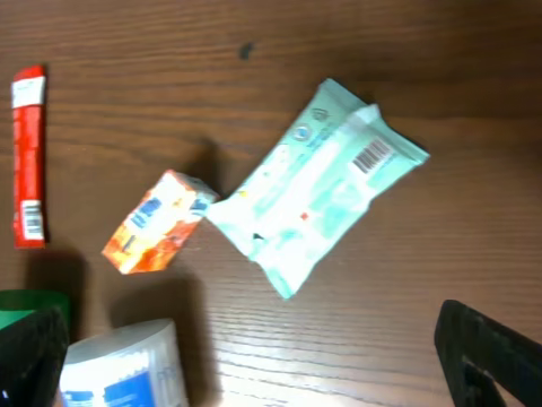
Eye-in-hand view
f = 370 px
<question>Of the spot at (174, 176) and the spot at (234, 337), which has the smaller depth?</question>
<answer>The spot at (174, 176) is the nearer one.</answer>
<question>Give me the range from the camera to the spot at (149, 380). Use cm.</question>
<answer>It's roughly 21.8 cm from the lens.</answer>
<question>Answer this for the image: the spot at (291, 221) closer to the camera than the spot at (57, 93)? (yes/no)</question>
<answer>yes</answer>
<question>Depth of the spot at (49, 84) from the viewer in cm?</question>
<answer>Maybe 30.8 cm.</answer>
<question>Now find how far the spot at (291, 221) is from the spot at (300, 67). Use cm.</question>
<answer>Approximately 11.6 cm.</answer>
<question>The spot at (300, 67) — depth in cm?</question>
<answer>27.4 cm, roughly.</answer>
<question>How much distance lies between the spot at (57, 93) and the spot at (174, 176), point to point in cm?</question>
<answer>That's roughly 16.6 cm.</answer>
